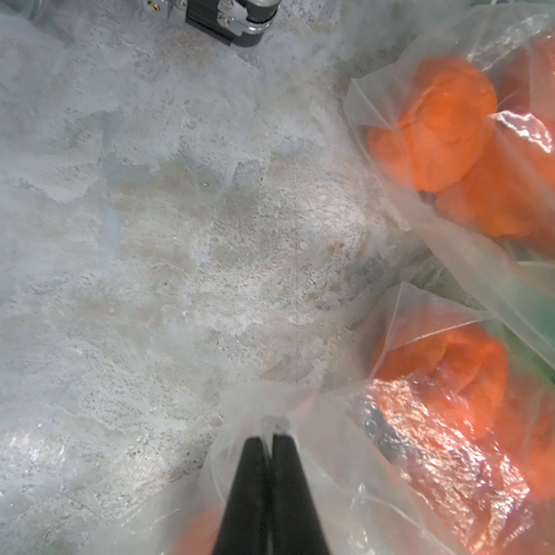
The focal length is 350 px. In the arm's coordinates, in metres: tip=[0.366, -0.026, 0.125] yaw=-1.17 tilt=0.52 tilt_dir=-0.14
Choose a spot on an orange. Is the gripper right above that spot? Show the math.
Orange: at (428, 152)
Going straight down, the gripper lands at: (212, 337)
Offset right in the image ≈ 0.106 m
Offset up in the image ≈ 0.095 m
Image right, in the arm's axes = (cos(yaw), sin(yaw)) = (cos(-1.17), sin(-1.17)) = (0.390, -0.921)
Image up, in the arm's axes = (-sin(yaw), cos(yaw)) = (0.921, 0.390)
Move = offset right × image right + offset up × image up = 0.106 × (0.390, -0.921) + 0.095 × (0.921, 0.390) = (0.129, -0.061) m
Target = tip + move = (0.366, -0.026) + (0.129, -0.061) = (0.495, -0.087) m
Length of the move = √(0.129² + (-0.061)²) = 0.143 m
Lined up (within 0.02 m)? 0.143 ≥ 0.02, so no
